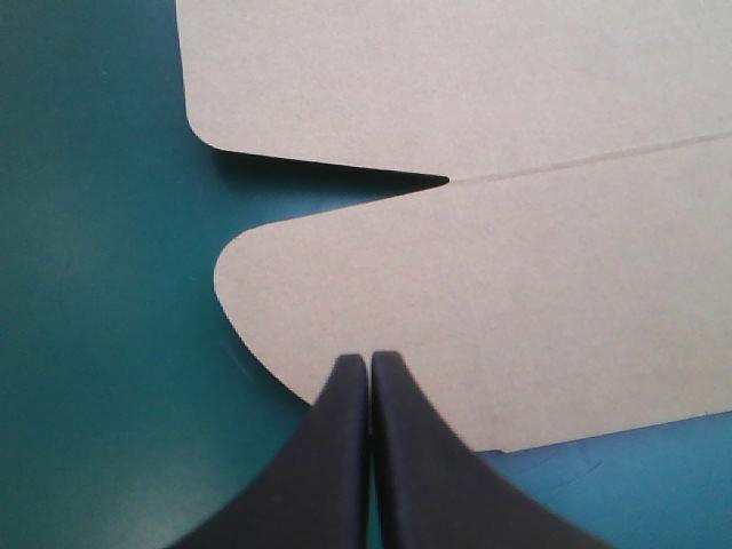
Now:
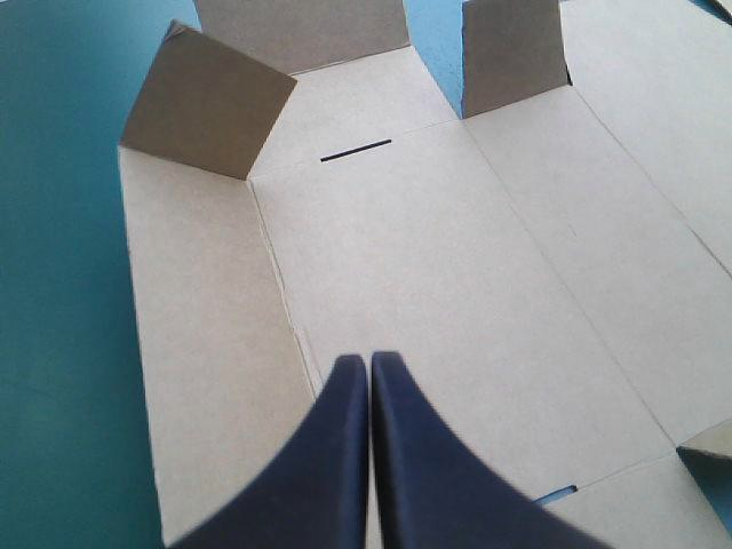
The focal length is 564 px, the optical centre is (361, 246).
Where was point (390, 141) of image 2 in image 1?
out of view
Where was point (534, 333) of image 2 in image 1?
[636, 75]
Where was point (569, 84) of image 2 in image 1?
out of view
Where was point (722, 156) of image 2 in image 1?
out of view
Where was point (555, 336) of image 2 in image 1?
[666, 79]
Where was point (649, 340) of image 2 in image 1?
out of view
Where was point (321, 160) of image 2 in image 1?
out of view
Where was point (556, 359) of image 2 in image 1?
[667, 111]
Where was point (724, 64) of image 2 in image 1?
out of view
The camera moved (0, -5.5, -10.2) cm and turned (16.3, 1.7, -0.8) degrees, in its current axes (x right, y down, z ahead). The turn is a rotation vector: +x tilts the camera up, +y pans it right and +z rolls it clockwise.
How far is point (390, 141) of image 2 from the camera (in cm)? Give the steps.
Same point in image 1: out of view, so can't triangulate
Depth ≈ 46.1 cm
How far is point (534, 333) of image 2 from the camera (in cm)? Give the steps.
Same point in image 1: (636, 75)
Lens distortion: small
Without the rotation = (636, 75) rotated by (-16.3, -1.7, 0.8) degrees = (606, 245)
Shift in y = 245 - 333 = -88 px
Pixels from centre = 245 - 246 = -1 px
Depth = (focal length · move down - pixels from centre · move ahead) / shift = (564 · (-5.5) - (-1) · (-10.2)) / (-88) = (-3102 - 10.2) / (-88) = -3112.2 / (-88) = 35.4 cm
